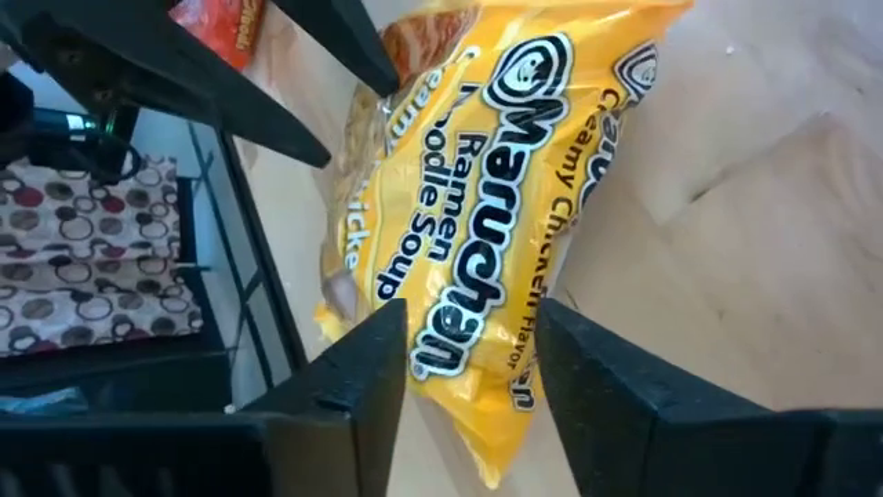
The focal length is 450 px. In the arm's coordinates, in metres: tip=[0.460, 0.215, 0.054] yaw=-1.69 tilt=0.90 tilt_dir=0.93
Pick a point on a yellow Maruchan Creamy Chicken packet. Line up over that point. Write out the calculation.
Yellow Maruchan Creamy Chicken packet: pixel (473, 163)
Going straight down, the gripper lands at: (479, 321)
Error right in the picture ≈ -0.003 m
Error up in the picture ≈ 0.039 m
Picture right, in the arm's axes = (cos(yaw), sin(yaw)) = (cos(-1.69), sin(-1.69)) = (-0.119, -0.993)
Picture up, in the arm's axes = (-sin(yaw), cos(yaw)) = (0.993, -0.119)
Move = error right × picture right + error up × picture up = -0.003 × (-0.119, -0.993) + 0.039 × (0.993, -0.119) = (0.039, -0.002) m
Target = tip + move = (0.460, 0.215) + (0.039, -0.002) = (0.499, 0.213) m
Length of the move = √(0.039² + (-0.002)²) = 0.039 m
Lined up before moving (within 0.02 m)? 0.039 ≥ 0.02, so no
